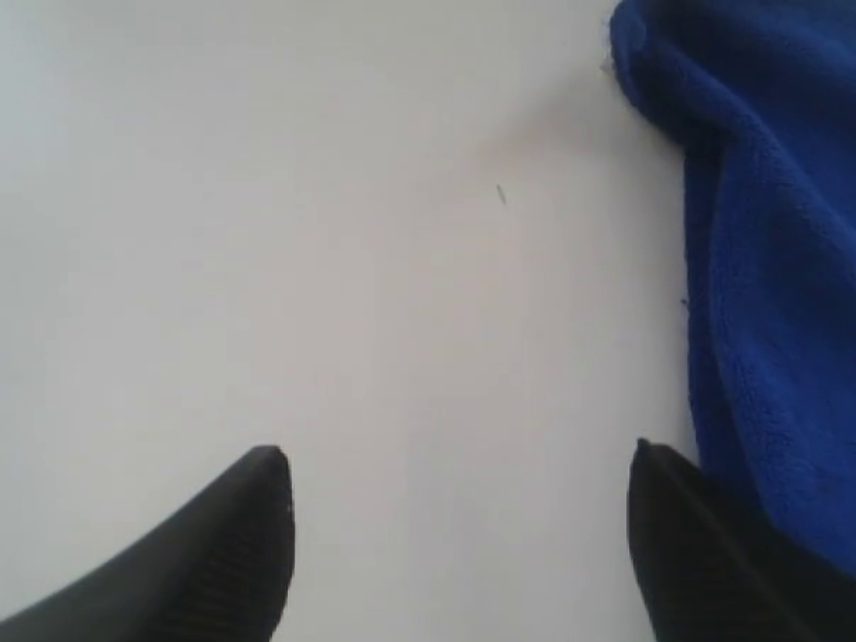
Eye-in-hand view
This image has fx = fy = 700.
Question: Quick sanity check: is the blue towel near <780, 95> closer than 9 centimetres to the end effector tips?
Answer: No

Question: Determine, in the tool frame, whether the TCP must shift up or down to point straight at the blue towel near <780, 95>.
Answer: Up

